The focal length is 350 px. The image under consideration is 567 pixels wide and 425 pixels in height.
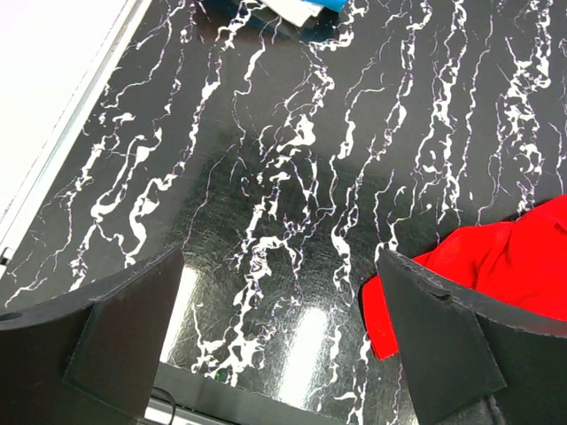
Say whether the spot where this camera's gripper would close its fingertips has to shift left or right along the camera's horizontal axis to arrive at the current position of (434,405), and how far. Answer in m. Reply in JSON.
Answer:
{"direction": "right", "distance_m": 0.044}

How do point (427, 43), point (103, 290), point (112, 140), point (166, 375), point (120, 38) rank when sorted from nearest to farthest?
point (103, 290), point (166, 375), point (112, 140), point (120, 38), point (427, 43)

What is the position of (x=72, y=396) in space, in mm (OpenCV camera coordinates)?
(-46, 39, 74)

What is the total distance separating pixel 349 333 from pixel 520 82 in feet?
1.364

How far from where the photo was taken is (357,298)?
14.96 inches

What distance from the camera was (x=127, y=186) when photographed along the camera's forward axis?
374 millimetres

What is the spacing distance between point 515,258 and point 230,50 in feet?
1.368

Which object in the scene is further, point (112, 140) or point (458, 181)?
point (458, 181)

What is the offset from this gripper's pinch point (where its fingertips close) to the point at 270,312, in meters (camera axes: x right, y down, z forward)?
(-0.013, 0.083, 0.216)

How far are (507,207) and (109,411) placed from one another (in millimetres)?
472

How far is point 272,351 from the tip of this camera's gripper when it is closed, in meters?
0.241

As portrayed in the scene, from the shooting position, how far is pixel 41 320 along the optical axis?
7.0 cm

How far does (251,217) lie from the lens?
38.4 centimetres

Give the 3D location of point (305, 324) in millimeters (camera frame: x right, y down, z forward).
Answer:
(22, 116, 367)

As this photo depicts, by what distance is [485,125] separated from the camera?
450 millimetres

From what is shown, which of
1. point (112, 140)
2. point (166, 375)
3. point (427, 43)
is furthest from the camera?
point (427, 43)

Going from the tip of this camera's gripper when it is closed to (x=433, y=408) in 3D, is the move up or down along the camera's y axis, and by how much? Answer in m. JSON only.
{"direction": "down", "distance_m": 0.036}

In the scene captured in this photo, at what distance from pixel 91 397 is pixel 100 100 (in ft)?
1.288

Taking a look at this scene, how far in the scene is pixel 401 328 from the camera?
0.407 feet

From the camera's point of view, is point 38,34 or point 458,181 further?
point 458,181

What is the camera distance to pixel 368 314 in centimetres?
37.3

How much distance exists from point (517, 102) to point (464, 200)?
0.563 ft

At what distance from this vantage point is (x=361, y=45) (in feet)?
1.483

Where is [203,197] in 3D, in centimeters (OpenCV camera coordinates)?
(-9.0, -2.1, 38.2)

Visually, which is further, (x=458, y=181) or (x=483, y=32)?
(x=483, y=32)

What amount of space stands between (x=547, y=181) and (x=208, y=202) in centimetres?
43.0

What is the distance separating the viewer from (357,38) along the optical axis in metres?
0.454
